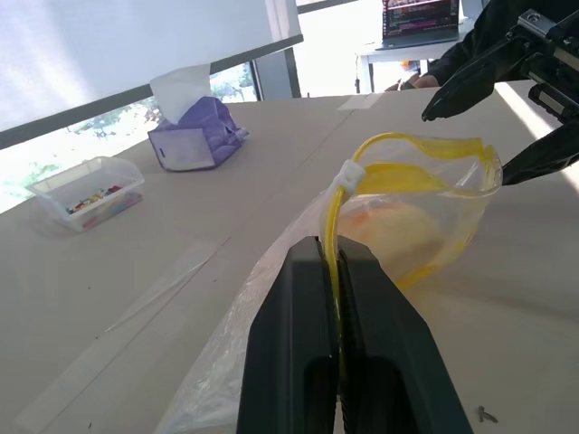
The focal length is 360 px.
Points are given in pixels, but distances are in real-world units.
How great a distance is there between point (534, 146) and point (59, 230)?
46.6 cm

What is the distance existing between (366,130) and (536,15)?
28.0 centimetres

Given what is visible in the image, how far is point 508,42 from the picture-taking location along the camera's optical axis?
22.5 cm

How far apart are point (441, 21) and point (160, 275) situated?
1.519m

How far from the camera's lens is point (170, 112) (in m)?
0.462

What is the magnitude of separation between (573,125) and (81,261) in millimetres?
400

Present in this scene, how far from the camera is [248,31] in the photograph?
43.42 inches

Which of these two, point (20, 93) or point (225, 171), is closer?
point (225, 171)

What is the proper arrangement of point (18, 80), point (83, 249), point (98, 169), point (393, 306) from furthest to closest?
point (18, 80)
point (98, 169)
point (83, 249)
point (393, 306)

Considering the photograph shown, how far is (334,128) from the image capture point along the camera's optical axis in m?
0.530

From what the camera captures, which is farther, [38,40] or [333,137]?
[38,40]

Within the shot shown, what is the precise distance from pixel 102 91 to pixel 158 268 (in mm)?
639

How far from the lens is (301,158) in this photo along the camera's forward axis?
0.455 meters

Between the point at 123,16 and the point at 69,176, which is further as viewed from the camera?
the point at 123,16

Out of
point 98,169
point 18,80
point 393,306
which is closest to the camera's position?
point 393,306

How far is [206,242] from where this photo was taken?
32.8 cm

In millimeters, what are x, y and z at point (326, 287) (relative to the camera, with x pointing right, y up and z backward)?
(7, -14, -72)

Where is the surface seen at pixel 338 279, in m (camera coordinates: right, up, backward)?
(0.011, -0.013, -0.078)

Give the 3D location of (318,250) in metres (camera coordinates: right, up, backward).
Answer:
(0.007, -0.007, -0.084)

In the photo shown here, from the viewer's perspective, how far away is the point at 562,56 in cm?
21.0

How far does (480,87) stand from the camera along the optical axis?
226 mm

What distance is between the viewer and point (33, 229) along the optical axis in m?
0.435

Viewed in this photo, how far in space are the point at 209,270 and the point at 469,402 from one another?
201mm
